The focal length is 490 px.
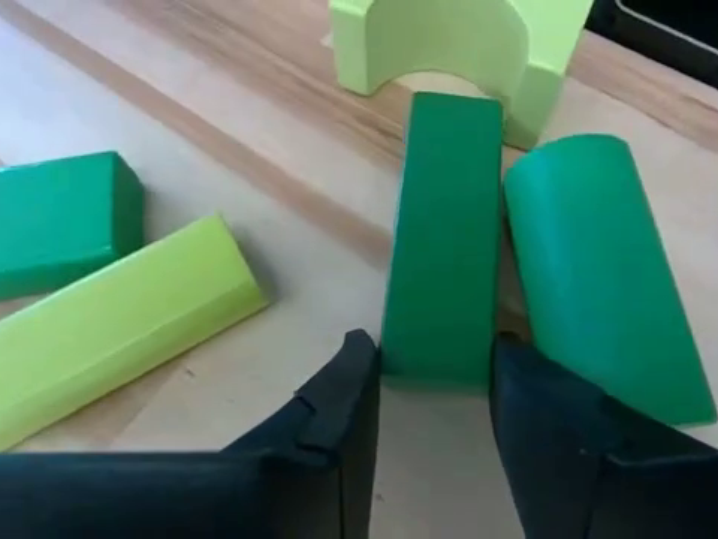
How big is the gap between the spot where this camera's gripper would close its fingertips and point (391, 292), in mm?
18

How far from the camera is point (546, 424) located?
7.1cm

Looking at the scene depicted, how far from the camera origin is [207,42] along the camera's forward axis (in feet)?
0.51

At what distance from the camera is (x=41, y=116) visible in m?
0.14

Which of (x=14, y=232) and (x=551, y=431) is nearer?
(x=551, y=431)

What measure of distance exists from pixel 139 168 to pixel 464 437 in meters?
0.11

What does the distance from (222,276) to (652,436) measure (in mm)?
85

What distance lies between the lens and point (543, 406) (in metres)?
0.07

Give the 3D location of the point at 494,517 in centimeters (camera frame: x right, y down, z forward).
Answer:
(2.8, 5.1, 9.7)

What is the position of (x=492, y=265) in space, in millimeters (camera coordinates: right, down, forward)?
(30, -1, 106)

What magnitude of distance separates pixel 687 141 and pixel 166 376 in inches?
5.93

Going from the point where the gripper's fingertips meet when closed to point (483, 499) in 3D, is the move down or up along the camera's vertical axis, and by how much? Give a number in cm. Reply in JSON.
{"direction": "down", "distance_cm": 2.8}

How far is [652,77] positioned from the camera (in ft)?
0.46

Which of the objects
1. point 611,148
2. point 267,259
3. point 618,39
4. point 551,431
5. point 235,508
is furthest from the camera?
point 618,39

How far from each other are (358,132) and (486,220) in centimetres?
4.8

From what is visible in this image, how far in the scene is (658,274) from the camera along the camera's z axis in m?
0.09

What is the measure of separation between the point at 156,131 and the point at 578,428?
131 mm

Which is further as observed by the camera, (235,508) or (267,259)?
(267,259)

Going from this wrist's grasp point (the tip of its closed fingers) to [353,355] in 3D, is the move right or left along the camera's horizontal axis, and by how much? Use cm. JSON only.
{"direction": "left", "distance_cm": 1.7}

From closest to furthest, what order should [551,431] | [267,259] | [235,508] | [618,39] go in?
[235,508] < [551,431] < [267,259] < [618,39]

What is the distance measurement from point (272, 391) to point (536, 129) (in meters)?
0.09

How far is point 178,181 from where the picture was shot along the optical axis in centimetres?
13.4

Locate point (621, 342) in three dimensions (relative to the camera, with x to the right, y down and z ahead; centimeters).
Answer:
(4.7, 1.3, 8.4)

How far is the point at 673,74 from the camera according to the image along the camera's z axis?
14.0cm

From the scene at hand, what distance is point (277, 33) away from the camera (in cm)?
15.4

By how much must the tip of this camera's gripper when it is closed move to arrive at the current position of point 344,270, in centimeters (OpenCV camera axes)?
(-2.0, -2.0, 1.2)

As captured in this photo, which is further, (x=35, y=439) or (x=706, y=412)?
(x=35, y=439)
